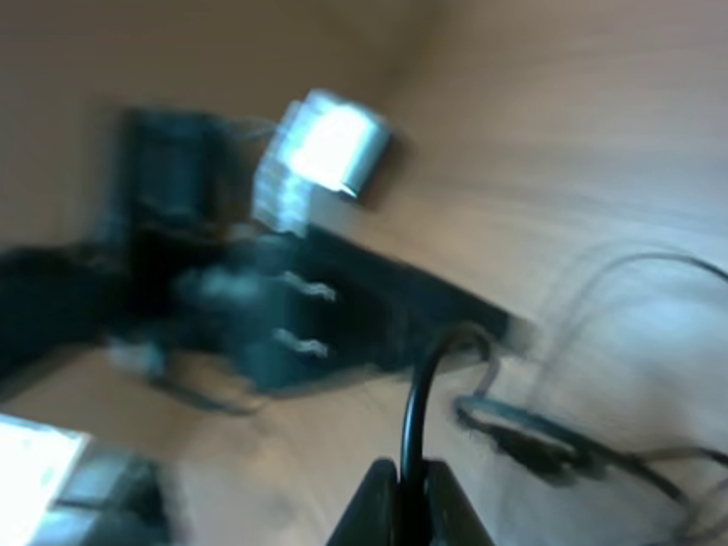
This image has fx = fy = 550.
how much deeper in the frame is the point at [5, 152] than the point at [213, 322]
a: 0.414 m
b: 0.219 m
c: 1.482 m
d: 0.784 m
a
Need to know the nearer one: the point at [445, 75] or the point at [328, 158].
a: the point at [328, 158]
b: the point at [445, 75]
a
How far does the camera sit from the point at [570, 516]?
a: 0.135 m
b: 0.314 m
c: 0.206 m
d: 0.088 m
b
How far into the scene is the point at [554, 310], counting from the camera?
a: 0.716 m
b: 0.381 m
b
Depth to the point at [103, 244], please.
a: 0.545 m
b: 0.275 m
b
